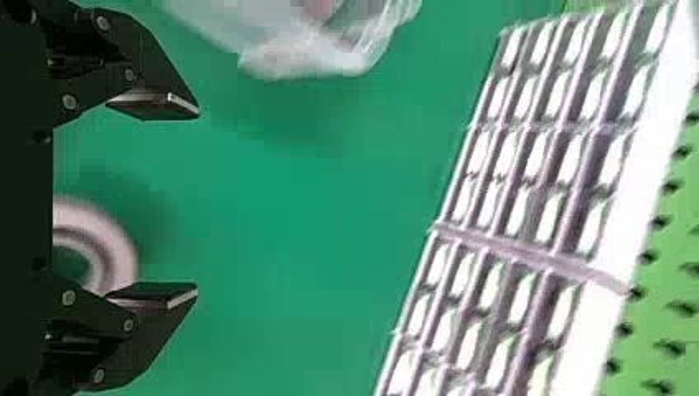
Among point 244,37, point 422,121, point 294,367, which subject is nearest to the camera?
point 244,37

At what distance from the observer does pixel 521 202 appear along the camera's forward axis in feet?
1.474

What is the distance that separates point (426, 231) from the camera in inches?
21.10

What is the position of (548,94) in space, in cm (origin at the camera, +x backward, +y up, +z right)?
(-46.9, 14.2, 26.2)

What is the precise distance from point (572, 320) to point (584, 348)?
0.058m

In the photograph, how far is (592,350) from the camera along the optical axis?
41.9cm

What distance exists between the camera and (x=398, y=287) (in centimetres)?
52.1

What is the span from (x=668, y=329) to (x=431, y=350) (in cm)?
28.7

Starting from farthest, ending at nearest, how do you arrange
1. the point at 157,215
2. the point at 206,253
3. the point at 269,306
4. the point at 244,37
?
the point at 269,306 > the point at 206,253 > the point at 157,215 > the point at 244,37

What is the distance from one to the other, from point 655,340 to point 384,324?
33.7 cm

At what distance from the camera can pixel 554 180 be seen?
16.85 inches

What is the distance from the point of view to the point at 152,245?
31.5 centimetres

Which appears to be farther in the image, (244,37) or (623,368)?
(623,368)

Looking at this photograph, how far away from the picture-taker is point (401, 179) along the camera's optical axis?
1.596ft

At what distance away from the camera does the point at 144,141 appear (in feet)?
0.980

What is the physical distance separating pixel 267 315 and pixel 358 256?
0.441 ft

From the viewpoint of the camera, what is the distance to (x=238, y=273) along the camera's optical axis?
36.7 cm

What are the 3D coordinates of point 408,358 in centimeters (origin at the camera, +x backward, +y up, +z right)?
(-49.8, -22.1, 8.0)

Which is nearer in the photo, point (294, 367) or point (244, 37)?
point (244, 37)

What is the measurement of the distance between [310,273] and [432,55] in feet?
1.084

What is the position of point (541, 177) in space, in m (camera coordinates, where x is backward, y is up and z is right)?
(-0.440, 0.030, 0.237)

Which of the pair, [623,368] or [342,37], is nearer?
[342,37]

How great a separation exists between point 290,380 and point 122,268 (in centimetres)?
24.4
